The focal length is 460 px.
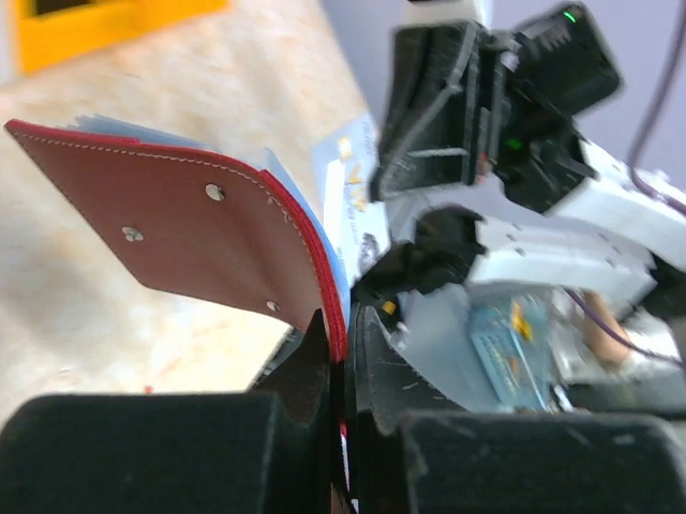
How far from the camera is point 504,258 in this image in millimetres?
496

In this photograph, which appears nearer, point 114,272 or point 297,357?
point 297,357

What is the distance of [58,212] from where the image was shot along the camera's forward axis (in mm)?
293

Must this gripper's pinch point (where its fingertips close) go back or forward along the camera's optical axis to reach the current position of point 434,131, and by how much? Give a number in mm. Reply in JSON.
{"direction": "forward", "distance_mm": 132}

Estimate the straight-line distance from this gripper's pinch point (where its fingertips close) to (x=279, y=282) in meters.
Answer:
0.03

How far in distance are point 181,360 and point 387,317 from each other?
1.081ft

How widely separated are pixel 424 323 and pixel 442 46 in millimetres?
506

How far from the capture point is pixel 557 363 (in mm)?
1412

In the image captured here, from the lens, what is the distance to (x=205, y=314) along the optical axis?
37.4 centimetres

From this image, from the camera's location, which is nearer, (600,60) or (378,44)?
(600,60)

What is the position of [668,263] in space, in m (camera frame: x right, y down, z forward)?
(0.343, 0.007, 0.480)

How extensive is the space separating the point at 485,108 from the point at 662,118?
528 mm

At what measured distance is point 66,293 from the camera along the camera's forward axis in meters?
0.29

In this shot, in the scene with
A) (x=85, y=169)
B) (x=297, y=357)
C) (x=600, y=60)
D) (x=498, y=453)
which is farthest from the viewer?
(x=600, y=60)

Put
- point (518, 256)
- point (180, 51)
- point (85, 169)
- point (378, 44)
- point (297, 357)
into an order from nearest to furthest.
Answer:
1. point (297, 357)
2. point (85, 169)
3. point (180, 51)
4. point (518, 256)
5. point (378, 44)

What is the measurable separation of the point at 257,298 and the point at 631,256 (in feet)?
1.55

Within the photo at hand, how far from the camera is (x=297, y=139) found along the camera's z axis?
1.795 feet

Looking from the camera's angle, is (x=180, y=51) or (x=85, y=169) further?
(x=180, y=51)

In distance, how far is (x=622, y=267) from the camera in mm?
489

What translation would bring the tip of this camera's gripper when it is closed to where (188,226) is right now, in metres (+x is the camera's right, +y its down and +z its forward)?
(-0.054, -0.030, 0.009)

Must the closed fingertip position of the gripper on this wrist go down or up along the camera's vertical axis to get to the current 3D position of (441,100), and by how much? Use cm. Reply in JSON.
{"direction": "up", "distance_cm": 11.1}

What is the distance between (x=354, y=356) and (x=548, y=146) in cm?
32.8

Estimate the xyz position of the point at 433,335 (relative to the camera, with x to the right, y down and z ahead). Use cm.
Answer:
(14.4, 12.6, 73.8)

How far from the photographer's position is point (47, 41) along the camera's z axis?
10.68 inches

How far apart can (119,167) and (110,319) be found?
192 mm

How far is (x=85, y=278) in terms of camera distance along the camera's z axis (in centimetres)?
29.8

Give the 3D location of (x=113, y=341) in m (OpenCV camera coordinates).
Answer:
(-0.151, 0.055, 0.304)
